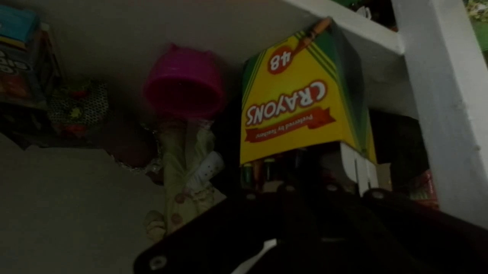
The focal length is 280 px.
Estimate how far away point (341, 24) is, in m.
0.182
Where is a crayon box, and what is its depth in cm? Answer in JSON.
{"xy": [289, 102], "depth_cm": 16.7}
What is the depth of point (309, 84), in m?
0.162
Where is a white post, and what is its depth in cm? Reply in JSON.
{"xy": [453, 114], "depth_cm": 16.6}
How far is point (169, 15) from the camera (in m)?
0.176
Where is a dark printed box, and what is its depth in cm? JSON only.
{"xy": [19, 76], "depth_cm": 19.2}
